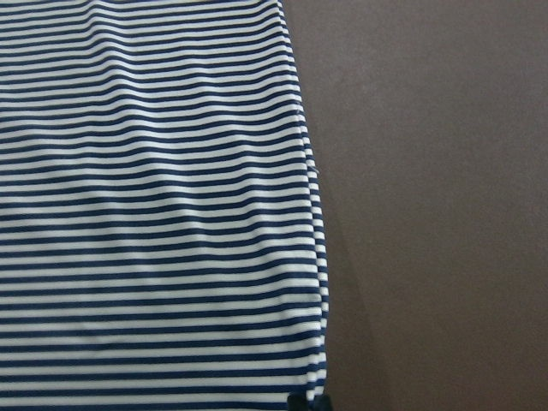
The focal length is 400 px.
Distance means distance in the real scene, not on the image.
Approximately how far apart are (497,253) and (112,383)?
183 mm

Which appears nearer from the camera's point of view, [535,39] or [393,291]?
[393,291]

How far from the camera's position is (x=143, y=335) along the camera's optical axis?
178 mm

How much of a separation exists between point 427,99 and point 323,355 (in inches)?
5.56

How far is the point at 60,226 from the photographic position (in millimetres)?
200

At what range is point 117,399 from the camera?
0.557 ft

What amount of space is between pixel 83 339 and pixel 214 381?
65mm

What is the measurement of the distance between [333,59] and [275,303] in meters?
0.137

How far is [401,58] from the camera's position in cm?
21.9

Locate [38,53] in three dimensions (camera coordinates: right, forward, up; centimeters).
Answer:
(-14.2, 23.7, 9.0)

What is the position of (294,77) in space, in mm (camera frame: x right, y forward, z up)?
(10, 215, 69)

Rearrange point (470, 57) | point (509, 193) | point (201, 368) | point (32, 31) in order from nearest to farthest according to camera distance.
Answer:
point (201, 368) → point (509, 193) → point (470, 57) → point (32, 31)

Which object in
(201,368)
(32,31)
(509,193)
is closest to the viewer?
(201,368)

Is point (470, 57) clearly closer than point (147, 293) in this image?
No

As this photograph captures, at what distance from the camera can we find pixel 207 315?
178 mm

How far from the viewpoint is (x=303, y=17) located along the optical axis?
231mm

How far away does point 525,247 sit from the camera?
185 millimetres

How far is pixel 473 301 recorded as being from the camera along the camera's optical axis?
17.8 cm

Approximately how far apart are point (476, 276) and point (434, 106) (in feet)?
0.295

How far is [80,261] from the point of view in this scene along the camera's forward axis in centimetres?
19.3

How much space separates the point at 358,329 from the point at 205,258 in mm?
77

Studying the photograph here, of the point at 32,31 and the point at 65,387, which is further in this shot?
the point at 32,31

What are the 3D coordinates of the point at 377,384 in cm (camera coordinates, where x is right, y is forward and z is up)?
(4.4, 17.0, -7.7)
